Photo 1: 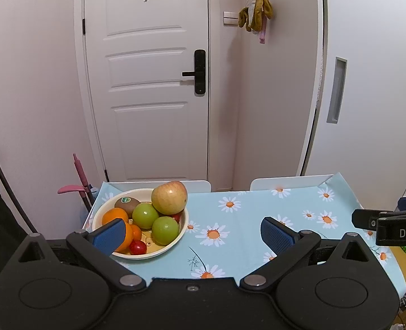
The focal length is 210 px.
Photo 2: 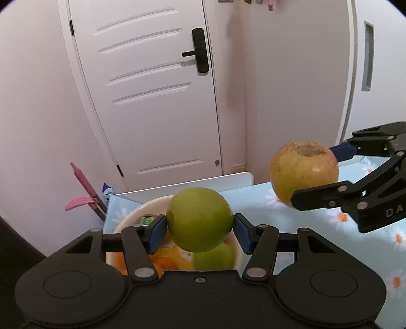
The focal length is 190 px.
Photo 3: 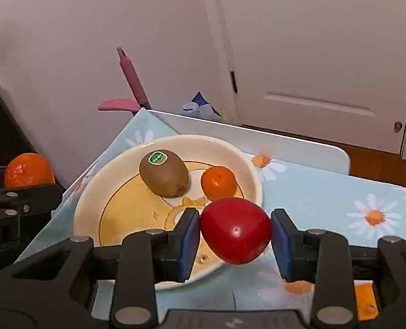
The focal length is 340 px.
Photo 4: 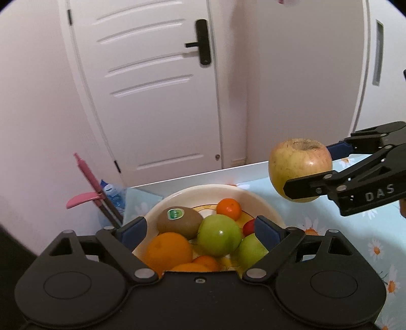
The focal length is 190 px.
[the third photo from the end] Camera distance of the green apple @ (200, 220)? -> 127 mm.
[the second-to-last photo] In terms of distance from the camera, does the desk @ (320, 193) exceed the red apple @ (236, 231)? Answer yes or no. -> Yes.
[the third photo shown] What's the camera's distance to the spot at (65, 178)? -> 931 mm.
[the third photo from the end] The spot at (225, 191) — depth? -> 363 mm.
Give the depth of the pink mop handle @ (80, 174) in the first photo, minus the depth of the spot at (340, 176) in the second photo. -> 236 mm.
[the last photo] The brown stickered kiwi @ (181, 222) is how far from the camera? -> 241 mm.
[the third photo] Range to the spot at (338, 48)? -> 1128 mm.
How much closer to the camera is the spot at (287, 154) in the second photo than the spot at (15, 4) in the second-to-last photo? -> 496 mm.
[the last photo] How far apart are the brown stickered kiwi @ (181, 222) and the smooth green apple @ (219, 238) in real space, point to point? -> 58 mm.
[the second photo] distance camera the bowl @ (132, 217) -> 303 mm.
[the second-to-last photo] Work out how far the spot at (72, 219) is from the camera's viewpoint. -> 378 mm.
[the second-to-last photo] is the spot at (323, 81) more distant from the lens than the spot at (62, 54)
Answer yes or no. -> Yes.
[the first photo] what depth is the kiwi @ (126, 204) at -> 429 mm.
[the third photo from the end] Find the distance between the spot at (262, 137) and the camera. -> 1005 mm.
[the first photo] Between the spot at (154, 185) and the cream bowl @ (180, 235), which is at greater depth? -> The spot at (154, 185).
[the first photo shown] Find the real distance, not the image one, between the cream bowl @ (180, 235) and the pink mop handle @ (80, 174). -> 416 mm.
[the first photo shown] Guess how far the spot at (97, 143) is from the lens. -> 1347 mm.
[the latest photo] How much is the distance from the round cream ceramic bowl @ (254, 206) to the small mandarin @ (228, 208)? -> 43 mm.
